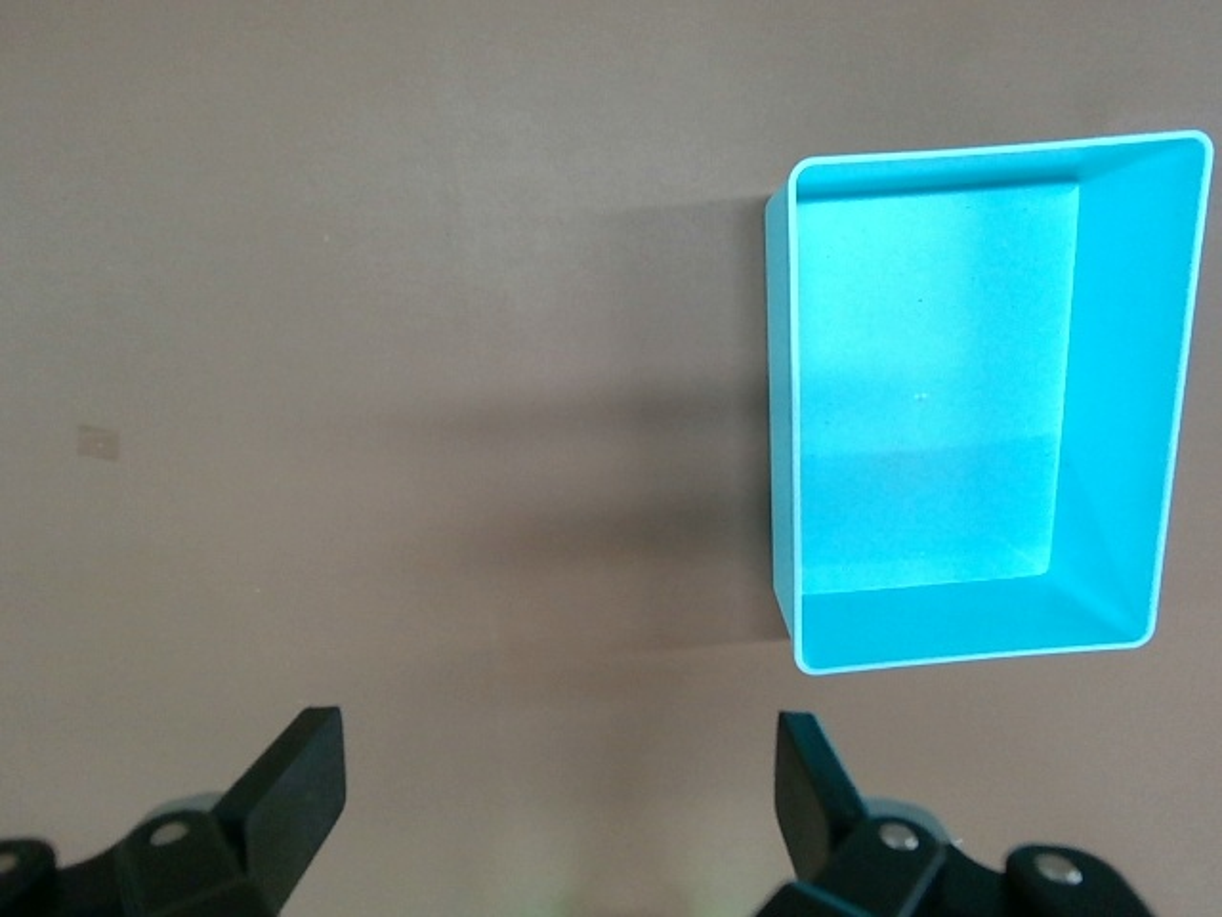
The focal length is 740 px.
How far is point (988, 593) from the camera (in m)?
0.558
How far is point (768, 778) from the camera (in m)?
0.616
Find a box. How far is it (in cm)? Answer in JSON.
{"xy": [982, 306], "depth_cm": 52.5}
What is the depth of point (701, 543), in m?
0.564
